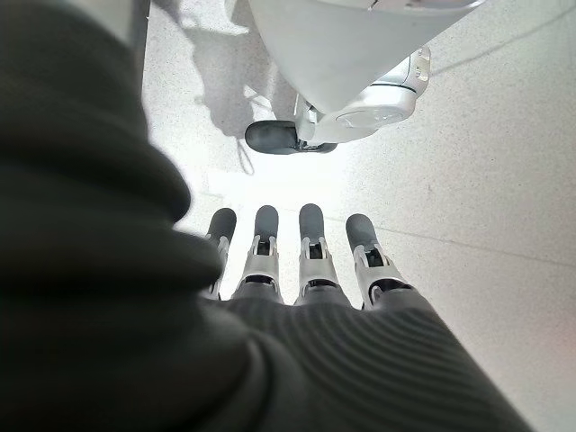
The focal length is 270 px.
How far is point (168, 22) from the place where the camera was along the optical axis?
45.9cm

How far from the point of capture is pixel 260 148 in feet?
1.61

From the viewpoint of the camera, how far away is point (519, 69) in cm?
44.1

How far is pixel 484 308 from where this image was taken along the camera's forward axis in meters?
0.55

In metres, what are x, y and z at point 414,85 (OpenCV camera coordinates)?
(0.123, -0.108, 0.217)

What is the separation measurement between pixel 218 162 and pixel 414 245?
16.64 inches

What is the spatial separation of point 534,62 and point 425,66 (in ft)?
1.38

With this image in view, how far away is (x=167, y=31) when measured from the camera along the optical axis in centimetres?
46.3

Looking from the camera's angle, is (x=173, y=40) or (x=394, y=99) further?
(x=173, y=40)

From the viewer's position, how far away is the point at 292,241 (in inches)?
21.83

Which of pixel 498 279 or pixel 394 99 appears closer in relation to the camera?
pixel 394 99

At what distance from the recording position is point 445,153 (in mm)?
487

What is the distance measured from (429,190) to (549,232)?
24.4 cm

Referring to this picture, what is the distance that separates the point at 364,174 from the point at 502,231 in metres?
0.29

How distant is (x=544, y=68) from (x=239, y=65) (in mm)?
521

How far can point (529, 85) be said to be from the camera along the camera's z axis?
0.45m

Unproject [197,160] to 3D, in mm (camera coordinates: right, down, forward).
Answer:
(-130, -112, 522)

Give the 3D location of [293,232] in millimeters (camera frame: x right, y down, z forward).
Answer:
(62, 30, 550)

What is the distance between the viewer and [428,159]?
0.49 meters

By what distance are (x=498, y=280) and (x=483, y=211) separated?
0.15 meters

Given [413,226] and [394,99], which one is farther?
[413,226]
